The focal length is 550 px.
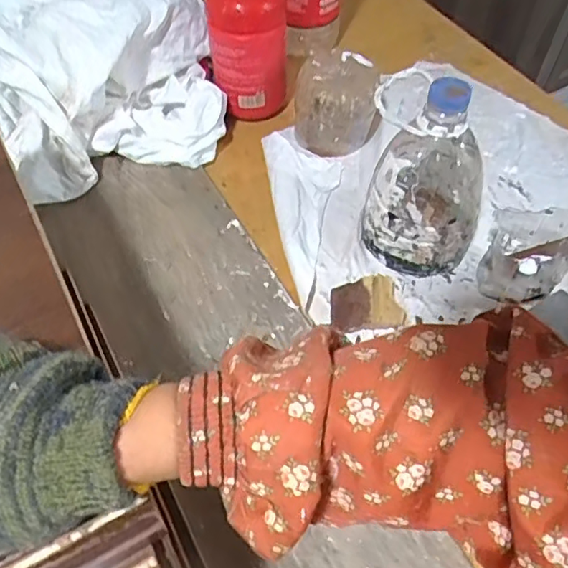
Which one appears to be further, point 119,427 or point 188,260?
point 188,260

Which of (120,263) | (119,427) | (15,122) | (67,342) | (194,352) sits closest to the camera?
(119,427)

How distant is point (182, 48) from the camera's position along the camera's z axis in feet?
2.07

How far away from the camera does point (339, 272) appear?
520mm

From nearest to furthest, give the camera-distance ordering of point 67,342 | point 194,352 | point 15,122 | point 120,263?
1. point 67,342
2. point 194,352
3. point 120,263
4. point 15,122

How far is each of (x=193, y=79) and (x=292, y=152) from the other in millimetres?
143

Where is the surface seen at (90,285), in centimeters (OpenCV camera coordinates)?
(-17.8, 0.1, 50.7)

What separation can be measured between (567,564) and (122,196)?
0.51 m

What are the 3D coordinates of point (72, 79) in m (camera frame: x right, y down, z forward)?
(-0.212, -0.205, 0.555)

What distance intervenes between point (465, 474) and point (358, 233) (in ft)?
1.07

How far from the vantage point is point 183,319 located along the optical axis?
49.1cm

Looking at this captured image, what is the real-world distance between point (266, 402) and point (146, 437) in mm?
52

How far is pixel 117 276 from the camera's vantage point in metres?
0.52

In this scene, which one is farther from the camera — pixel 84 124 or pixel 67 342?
pixel 84 124

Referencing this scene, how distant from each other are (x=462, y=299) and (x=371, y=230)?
104mm

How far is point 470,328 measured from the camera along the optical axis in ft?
0.83

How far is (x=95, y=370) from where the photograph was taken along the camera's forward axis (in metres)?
0.27

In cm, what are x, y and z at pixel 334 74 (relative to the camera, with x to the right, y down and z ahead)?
(5.4, -22.5, 59.4)

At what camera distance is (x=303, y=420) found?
222 mm

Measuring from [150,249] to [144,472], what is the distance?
1.101 feet

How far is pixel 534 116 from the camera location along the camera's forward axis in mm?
657

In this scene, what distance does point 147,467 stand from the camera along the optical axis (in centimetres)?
22.9

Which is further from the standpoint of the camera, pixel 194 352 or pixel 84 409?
pixel 194 352
